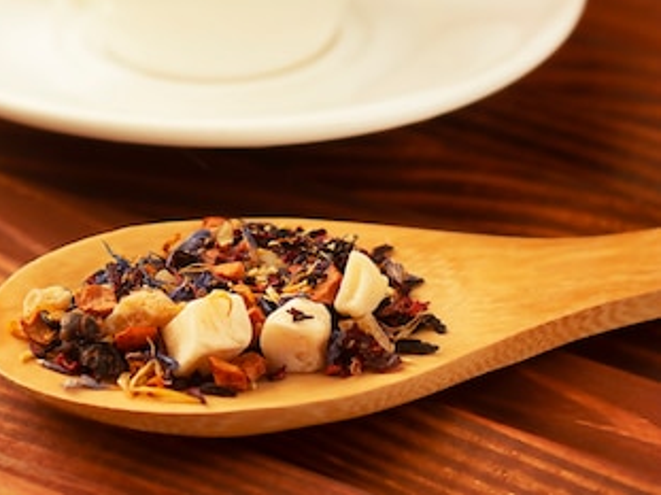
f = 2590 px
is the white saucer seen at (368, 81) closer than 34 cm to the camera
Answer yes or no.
no

